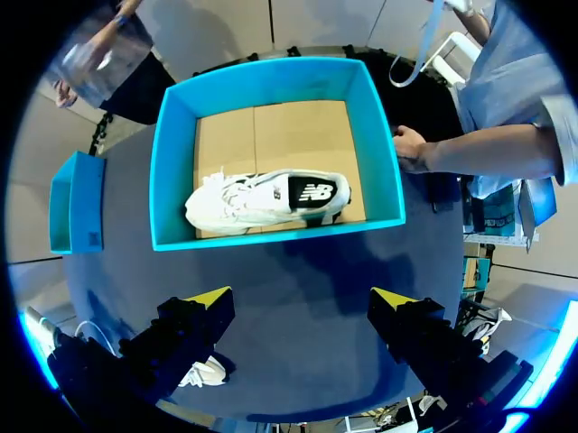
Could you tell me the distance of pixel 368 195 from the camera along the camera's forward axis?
34.2cm

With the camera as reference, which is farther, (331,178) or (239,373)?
(239,373)

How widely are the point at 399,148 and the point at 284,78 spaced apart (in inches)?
10.33

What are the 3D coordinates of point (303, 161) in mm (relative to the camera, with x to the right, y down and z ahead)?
(4, -121, 370)

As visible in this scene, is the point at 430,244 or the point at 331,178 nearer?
the point at 331,178

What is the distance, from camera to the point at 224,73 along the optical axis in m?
0.24

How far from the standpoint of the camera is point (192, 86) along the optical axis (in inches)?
9.51

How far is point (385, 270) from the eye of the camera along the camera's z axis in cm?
37.7

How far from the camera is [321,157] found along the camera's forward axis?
0.37 m

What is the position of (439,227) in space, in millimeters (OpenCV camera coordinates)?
(344, 15, 386)

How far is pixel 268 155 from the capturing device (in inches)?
14.46

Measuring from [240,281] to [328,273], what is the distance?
0.18 m

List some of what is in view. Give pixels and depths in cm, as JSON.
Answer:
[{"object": "white shoe", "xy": [270, 198], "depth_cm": 25.9}]

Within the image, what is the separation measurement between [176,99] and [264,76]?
7.07 inches

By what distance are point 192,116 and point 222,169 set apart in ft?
0.52

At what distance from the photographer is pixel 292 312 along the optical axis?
366mm

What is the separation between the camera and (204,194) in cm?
28.6
